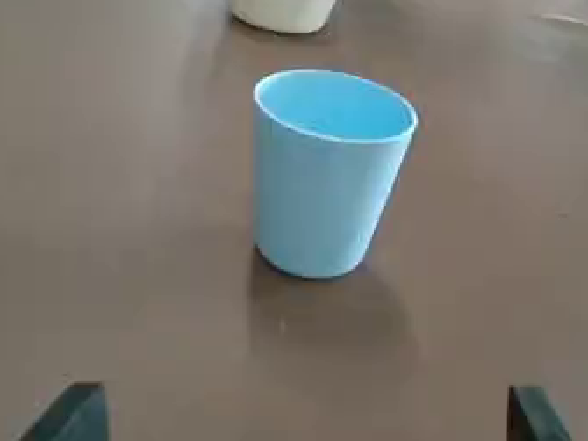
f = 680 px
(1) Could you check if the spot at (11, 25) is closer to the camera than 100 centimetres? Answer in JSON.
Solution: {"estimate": true}
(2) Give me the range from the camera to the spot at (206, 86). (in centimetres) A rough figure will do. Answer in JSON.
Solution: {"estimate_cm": 51}
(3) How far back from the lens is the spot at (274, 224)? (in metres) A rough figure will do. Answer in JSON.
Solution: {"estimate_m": 0.33}
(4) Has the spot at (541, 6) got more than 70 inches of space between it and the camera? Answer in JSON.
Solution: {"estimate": false}
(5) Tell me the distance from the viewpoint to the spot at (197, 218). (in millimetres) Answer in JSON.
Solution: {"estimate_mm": 363}
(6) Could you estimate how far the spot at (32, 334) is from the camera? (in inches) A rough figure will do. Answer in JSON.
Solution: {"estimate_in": 11}
